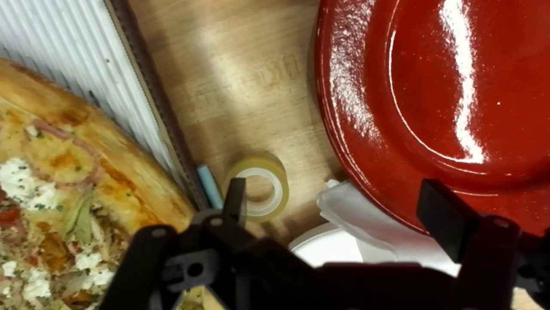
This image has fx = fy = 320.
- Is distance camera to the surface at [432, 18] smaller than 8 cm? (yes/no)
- No.
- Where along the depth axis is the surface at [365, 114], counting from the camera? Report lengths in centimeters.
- Approx. 19.7 cm.
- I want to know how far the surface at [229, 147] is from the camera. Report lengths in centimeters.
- Approx. 21.9 cm.
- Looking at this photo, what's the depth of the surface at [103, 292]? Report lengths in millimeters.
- Approx. 227 mm.
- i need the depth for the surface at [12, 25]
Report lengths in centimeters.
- Approx. 19.9 cm.
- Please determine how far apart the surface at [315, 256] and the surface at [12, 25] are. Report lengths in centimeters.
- Approx. 25.2 cm.
